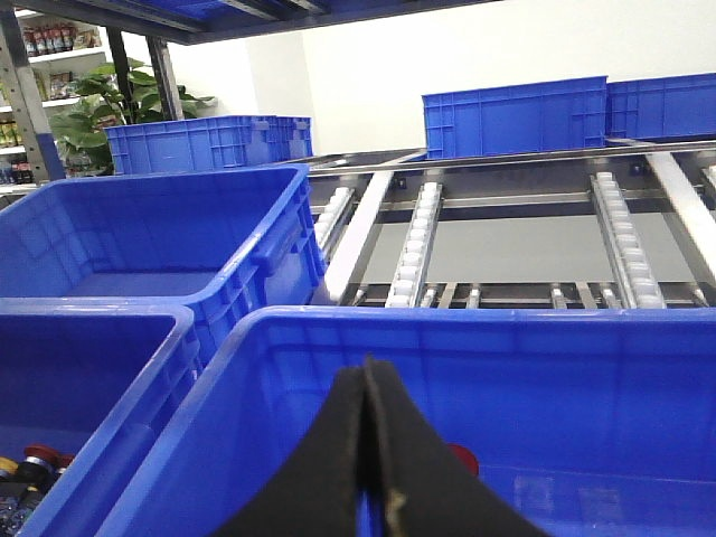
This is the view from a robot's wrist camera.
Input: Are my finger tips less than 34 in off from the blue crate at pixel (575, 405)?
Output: yes
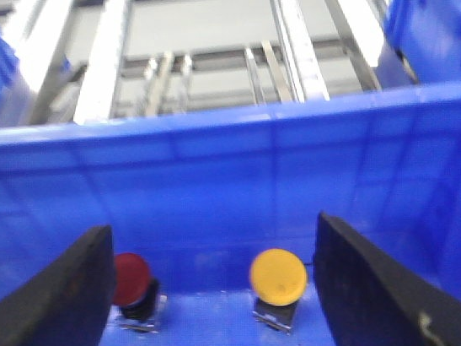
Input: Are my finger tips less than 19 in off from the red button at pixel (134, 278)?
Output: yes
